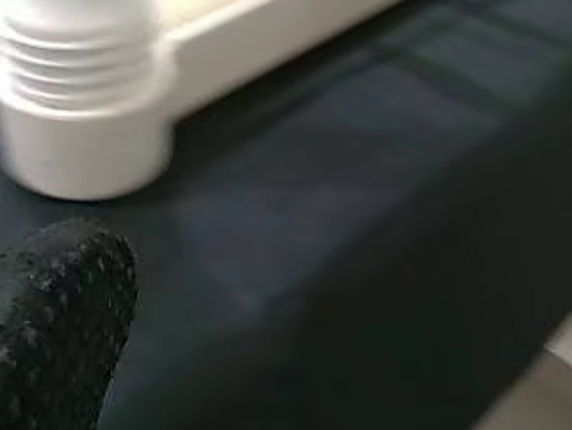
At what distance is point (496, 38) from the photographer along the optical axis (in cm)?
33.1

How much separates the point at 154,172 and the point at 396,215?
0.269 feet

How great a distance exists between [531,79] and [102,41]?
190 mm

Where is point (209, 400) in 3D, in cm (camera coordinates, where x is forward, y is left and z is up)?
(18.9, 2.0, -4.8)

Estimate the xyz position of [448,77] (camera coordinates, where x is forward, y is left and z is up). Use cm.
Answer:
(30.3, -6.9, 5.8)

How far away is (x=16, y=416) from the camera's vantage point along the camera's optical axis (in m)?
0.066

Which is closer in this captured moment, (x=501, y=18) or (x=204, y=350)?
(x=204, y=350)

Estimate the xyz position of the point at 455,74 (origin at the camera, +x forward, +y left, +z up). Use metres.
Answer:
(0.304, -0.072, 0.060)

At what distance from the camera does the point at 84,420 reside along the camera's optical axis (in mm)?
83

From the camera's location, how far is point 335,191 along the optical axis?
0.810 ft

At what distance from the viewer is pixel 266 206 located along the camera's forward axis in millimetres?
240

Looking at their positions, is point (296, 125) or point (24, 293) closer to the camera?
point (24, 293)

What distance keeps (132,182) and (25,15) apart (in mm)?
65

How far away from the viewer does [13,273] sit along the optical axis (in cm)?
7.7

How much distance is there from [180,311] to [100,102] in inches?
2.55

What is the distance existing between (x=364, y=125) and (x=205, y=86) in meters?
0.061

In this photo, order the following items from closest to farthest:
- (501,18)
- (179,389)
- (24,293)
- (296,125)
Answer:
(24,293)
(179,389)
(296,125)
(501,18)

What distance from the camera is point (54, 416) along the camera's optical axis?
0.074 meters

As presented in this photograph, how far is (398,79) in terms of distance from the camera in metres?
0.299

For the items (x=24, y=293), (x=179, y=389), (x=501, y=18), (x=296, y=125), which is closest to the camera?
(x=24, y=293)

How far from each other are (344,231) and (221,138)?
6.0 centimetres

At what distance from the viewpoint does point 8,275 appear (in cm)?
7.8
